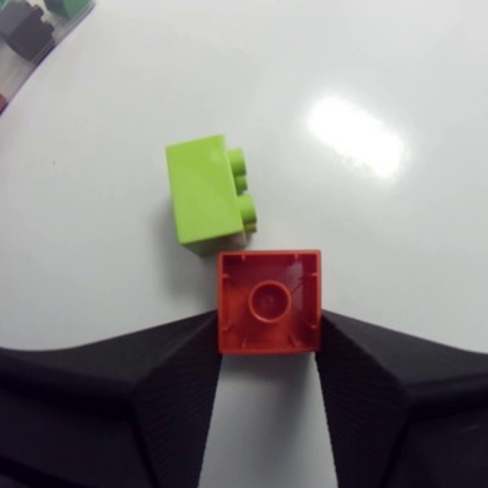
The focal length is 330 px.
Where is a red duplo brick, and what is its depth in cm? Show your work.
Pixel: (270, 300)
Edge pixels: (217, 301), (320, 301)
Size in the image = 320 - 217 = 103 px
Real size ≈ 3.1 cm
Depth = focal length · real size / size in the image = 330 · 3.1 / 103 = 9.9 cm
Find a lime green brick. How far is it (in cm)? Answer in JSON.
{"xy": [206, 190], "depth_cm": 9.4}
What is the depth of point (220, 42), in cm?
14.1
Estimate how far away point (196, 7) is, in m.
0.146
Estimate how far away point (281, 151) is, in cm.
13.1
